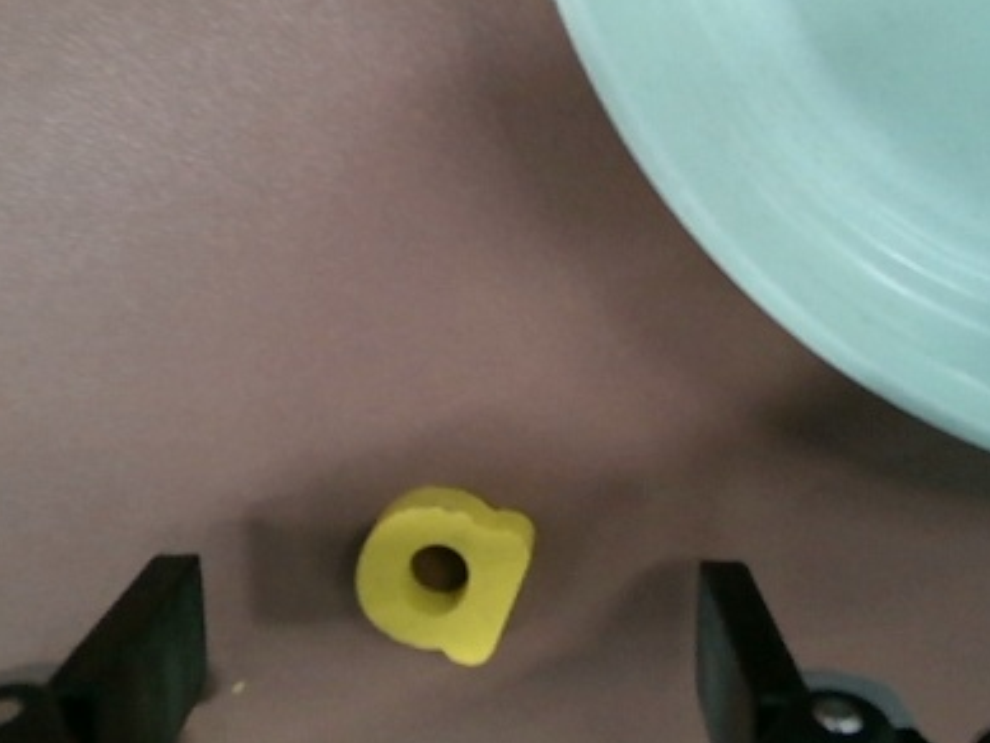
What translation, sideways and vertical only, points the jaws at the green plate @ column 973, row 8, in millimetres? right by 74 mm, up by 94 mm
